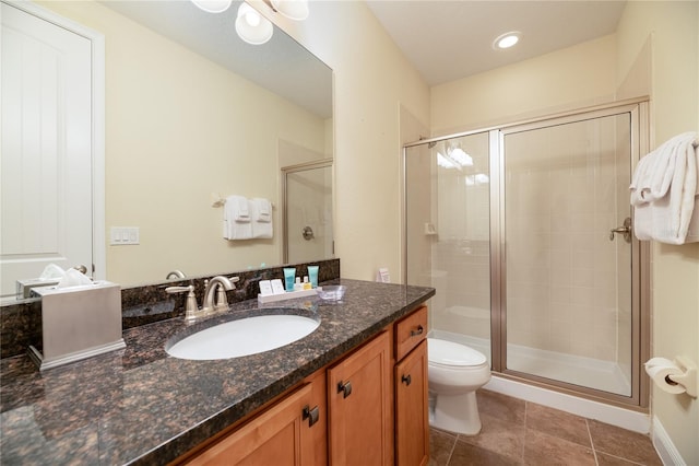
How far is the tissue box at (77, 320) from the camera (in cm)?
60.2
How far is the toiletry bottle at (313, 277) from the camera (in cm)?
127.0
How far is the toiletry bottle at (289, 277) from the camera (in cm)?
117.3
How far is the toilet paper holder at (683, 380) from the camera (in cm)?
113.3
